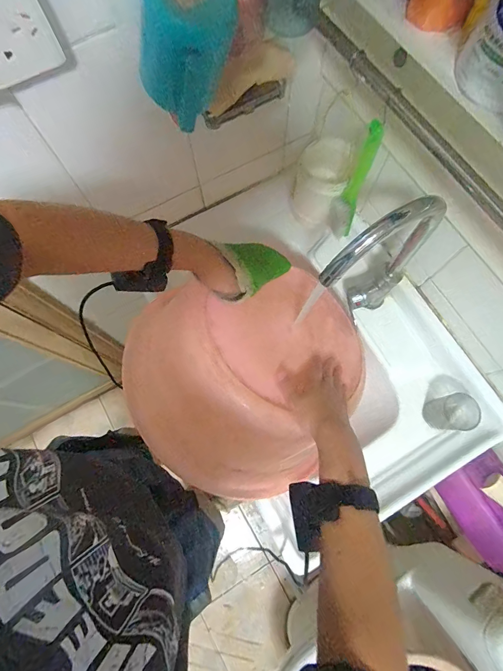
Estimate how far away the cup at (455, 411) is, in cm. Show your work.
Edges: (422, 411), (481, 411)
Physical size ≈ 11.1 cm
Apparent size = 481 - 422 = 59 px
Focal length ≈ 340 px
Distance from the camera = focal length × physical size / apparent size = 340 × 11.1 / 59 = 64.0 cm
